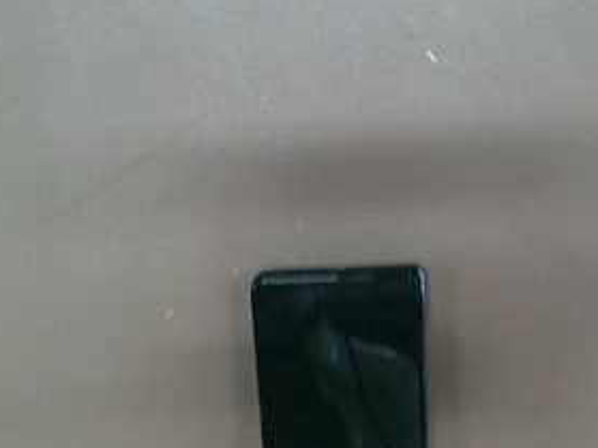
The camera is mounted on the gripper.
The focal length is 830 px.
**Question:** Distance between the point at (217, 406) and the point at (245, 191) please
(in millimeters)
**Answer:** 96 millimeters

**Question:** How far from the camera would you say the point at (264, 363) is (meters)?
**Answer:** 0.342 meters

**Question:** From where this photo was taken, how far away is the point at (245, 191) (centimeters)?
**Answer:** 34.5 centimeters

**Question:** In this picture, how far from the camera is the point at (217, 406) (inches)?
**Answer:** 14.3 inches

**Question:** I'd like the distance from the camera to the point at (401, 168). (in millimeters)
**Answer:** 337 millimeters

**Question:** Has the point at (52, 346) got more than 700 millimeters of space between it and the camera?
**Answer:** No

